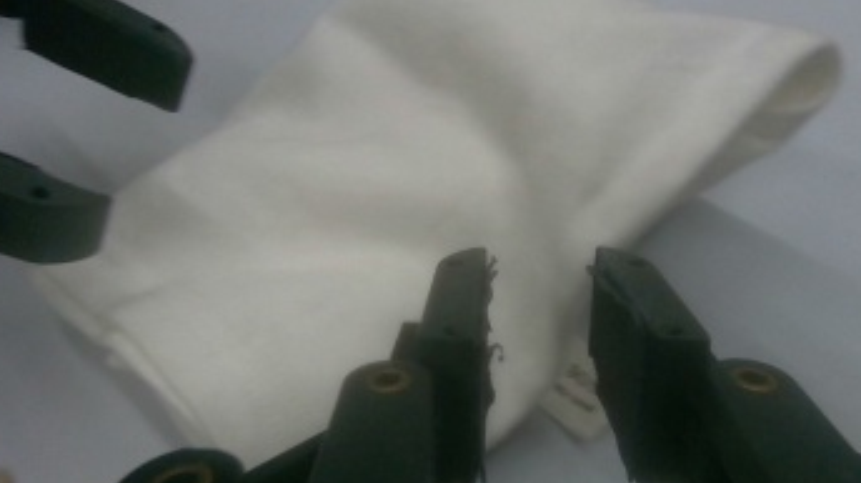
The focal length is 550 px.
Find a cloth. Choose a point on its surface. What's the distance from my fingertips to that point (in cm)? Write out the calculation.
Where the fingertips would meet: pixel (535, 297), depth ≈ 11.2 cm
Cloth: pixel (499, 111), depth ≈ 12.7 cm
Forward = object depth − fingertip depth = 12.7 − 11.2 = 1.5 cm
Right of the fingertips ≈ -0.7 cm
Down from the fingertips ≈ -4.3 cm
Total distance = √(forward² + right² + down²) = √(1.5² + (-0.7)² + (-4.3)²) = 4.6 cm
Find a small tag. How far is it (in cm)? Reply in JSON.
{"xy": [571, 406], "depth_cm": 13.9}
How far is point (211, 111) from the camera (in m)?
0.217
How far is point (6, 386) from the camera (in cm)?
15.9
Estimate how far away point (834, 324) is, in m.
0.146
